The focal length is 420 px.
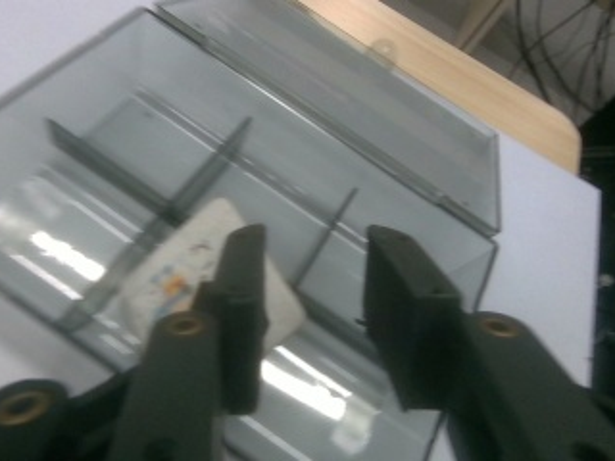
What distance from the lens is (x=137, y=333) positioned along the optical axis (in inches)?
5.95

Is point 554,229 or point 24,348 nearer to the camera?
point 24,348

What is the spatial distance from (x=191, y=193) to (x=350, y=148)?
0.241ft

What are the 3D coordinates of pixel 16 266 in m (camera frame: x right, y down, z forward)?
(-0.111, 0.014, 0.151)

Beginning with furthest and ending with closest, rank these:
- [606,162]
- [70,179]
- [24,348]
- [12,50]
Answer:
[606,162] > [12,50] > [70,179] > [24,348]

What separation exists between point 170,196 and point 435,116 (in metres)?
0.175

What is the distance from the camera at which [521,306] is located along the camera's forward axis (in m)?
0.231

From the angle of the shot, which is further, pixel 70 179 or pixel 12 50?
pixel 12 50

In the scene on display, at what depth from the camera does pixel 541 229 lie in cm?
26.0

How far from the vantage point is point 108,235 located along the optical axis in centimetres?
16.7

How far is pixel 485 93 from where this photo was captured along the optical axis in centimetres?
32.9

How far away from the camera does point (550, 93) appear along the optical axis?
1.379 metres

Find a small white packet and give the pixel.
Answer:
(193,275)

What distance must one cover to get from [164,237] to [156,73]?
3.39 inches

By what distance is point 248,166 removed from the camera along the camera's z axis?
205 millimetres

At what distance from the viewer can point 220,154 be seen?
0.609 feet

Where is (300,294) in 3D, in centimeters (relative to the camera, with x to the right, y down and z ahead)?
(-0.3, 2.8, 18.2)
